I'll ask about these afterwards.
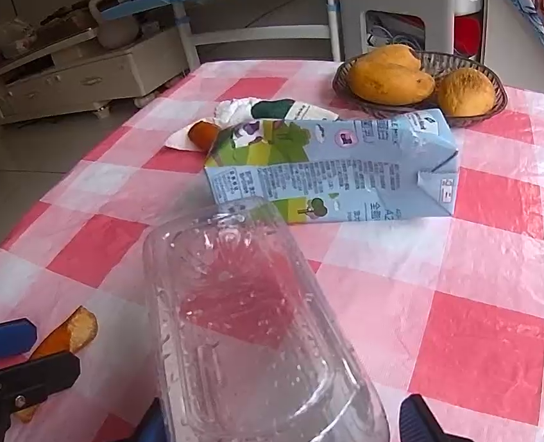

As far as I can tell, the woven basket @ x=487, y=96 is 0.261 m from the camera.
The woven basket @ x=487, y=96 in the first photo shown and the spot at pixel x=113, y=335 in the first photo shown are 0.297 m apart.
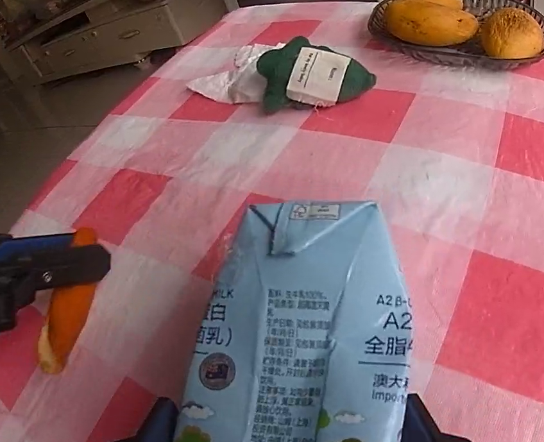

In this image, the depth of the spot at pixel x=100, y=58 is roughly 1.671 m.
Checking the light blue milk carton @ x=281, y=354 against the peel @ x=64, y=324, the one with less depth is the light blue milk carton.
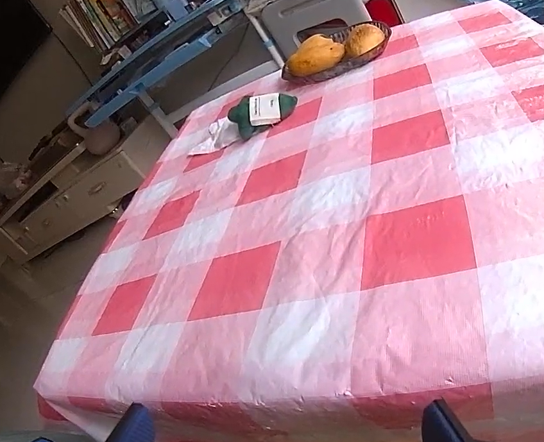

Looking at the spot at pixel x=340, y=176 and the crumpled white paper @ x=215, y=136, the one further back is the crumpled white paper @ x=215, y=136.
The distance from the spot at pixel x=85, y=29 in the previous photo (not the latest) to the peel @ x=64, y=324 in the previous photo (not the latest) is 1.869 m.
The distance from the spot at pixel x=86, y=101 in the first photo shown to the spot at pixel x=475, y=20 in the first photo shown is 1.509 m.
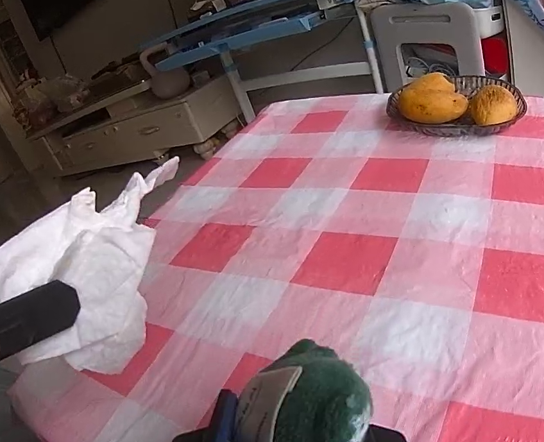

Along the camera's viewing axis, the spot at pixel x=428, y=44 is 1.042 m out.
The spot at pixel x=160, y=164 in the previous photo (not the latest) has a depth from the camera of 0.500 m.
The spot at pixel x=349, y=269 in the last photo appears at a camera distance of 0.235 m.
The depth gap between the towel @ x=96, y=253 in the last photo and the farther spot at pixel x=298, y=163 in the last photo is 0.243 m.
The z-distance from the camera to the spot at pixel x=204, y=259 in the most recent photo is 0.292 m.
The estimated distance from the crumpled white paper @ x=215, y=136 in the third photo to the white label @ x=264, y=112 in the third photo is 0.087 m.
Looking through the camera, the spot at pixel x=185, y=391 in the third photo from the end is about 0.097 m away.
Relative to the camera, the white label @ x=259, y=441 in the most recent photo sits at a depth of 0.081 m.
